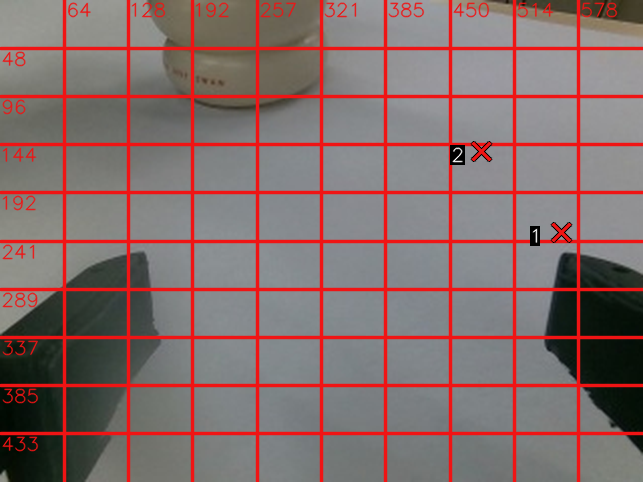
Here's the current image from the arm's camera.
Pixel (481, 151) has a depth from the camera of 21.9 centimeters.
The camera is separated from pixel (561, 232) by 17.6 centimeters.
